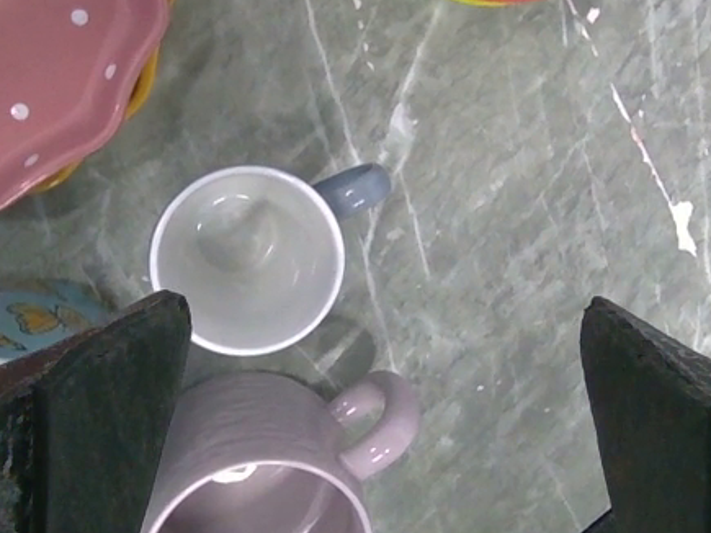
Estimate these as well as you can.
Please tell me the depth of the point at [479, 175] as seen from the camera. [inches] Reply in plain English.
The camera is separated from the point at [479, 175] by 14.3 inches.
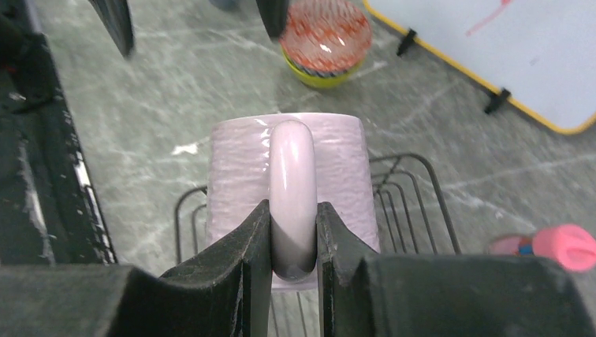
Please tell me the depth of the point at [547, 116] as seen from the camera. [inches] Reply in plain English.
The camera is separated from the point at [547, 116] by 17.2 inches.
